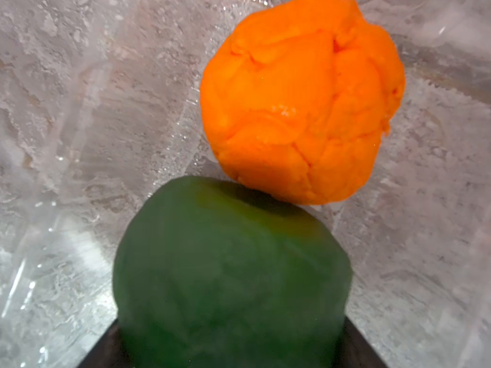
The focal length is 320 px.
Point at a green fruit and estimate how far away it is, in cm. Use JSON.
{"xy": [230, 279], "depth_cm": 7.2}
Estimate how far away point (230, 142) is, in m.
0.095
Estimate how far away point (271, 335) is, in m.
0.071
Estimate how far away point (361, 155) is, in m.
0.096
